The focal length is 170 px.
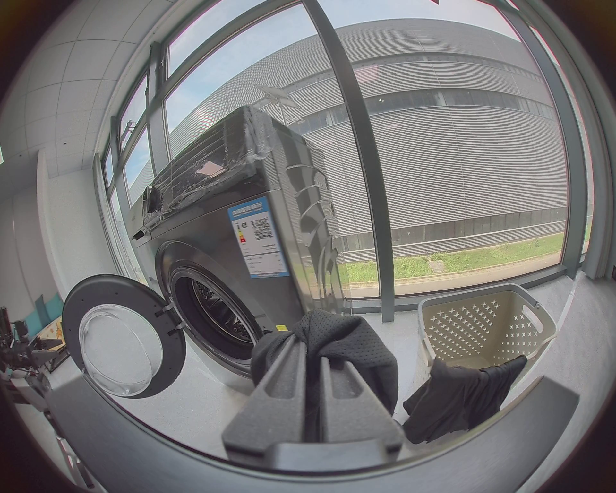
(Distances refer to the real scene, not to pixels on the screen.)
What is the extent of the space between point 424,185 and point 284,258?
2.565 ft

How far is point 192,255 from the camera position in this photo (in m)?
0.297

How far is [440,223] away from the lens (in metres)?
0.689

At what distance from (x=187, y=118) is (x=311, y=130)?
1.079 m

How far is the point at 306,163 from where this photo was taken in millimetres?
340

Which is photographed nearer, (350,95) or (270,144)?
(270,144)

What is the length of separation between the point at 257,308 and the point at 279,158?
251 millimetres

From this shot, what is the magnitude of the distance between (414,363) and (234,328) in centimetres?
73.6

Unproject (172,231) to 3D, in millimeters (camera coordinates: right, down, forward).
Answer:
(-279, -31, 286)

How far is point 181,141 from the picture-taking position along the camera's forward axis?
1003mm

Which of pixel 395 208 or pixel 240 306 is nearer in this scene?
pixel 240 306

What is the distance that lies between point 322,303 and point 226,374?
1.787 feet

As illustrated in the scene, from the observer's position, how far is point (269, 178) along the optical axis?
197mm

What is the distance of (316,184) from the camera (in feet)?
1.278

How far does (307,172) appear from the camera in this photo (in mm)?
339

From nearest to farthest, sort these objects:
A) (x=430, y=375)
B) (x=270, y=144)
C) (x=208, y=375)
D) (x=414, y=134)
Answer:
(x=270, y=144) < (x=430, y=375) < (x=414, y=134) < (x=208, y=375)

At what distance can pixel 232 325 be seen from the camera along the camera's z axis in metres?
0.559

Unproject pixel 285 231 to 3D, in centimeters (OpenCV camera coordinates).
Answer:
(-3.0, -1.9, 21.6)

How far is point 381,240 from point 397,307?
0.435 metres

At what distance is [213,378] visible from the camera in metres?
0.656

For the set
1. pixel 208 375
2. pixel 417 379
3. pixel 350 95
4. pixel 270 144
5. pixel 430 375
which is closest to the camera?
pixel 270 144

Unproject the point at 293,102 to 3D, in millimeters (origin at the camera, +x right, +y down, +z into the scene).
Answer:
(-73, -711, 666)

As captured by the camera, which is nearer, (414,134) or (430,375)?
(430,375)
